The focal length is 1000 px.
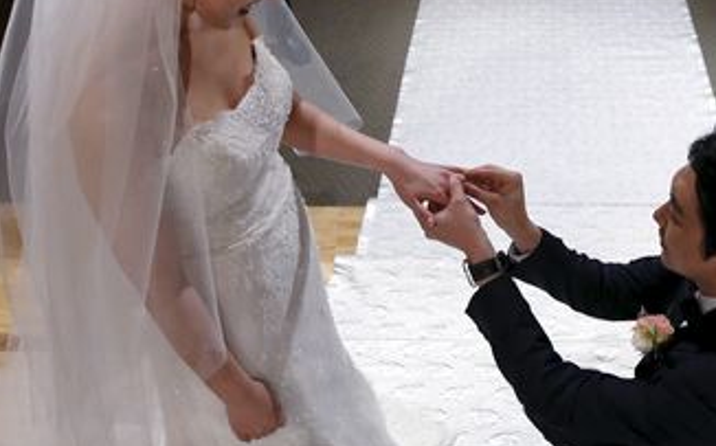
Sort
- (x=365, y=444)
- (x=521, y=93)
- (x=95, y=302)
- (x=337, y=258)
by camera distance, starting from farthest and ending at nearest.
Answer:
(x=521, y=93) > (x=337, y=258) > (x=365, y=444) > (x=95, y=302)

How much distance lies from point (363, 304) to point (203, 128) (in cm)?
164

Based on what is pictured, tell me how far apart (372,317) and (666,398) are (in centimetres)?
161

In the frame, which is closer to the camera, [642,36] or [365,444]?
[365,444]

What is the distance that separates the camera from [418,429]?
271cm

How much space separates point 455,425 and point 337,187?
4.70ft

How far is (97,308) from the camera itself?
1695 mm

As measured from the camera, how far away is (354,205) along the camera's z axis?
12.8 ft

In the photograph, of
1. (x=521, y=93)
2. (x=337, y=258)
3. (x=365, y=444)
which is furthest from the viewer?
(x=521, y=93)

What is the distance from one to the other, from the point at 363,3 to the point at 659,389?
3997 mm

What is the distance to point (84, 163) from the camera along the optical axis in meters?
1.59

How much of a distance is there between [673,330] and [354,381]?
2.36 ft

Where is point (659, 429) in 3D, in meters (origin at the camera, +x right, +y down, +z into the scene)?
(0.54, 0.37, 1.77)

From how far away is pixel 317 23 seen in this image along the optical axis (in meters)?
5.25

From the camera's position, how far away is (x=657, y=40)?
4824 millimetres

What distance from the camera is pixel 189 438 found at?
203 centimetres

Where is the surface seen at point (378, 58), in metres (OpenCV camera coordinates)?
(0.11, -0.80, 4.88)

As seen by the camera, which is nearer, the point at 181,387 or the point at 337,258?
the point at 181,387

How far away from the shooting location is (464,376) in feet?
9.92

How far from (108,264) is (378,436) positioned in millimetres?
962

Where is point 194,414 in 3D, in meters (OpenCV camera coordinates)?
(-0.29, 0.35, 2.01)

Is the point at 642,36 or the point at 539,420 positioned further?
the point at 642,36

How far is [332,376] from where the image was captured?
219cm
